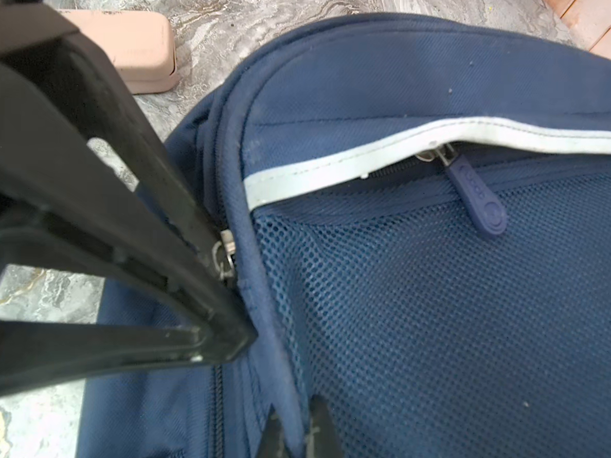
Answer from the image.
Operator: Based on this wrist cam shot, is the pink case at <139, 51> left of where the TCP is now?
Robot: yep
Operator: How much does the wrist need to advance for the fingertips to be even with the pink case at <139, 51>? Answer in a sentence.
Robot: Along the gripper's pointing direction, the pink case at <139, 51> lies ahead of the fingertips by 25.3 centimeters.
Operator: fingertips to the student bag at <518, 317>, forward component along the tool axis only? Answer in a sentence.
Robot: The forward offset of the student bag at <518, 317> from the gripper's fingertips along the gripper's axis is 2.8 centimeters.
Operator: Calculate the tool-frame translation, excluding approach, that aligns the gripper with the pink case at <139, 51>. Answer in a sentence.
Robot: Move the gripper 12.4 centimeters to the left and 7.5 centimeters up.
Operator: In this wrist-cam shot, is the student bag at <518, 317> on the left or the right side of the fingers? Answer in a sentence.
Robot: From the hand's current position, the student bag at <518, 317> is to the right.
